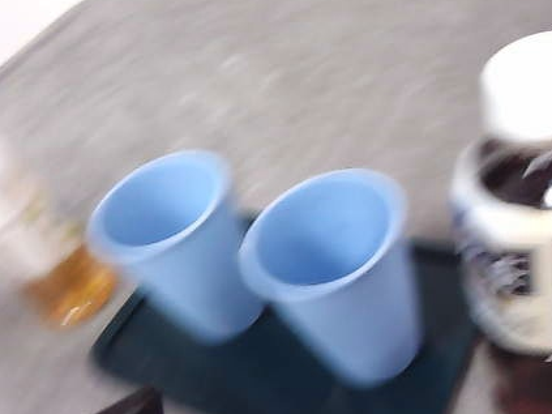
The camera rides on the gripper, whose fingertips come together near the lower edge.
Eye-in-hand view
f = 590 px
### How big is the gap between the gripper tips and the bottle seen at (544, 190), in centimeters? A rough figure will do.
approximately 10 centimeters

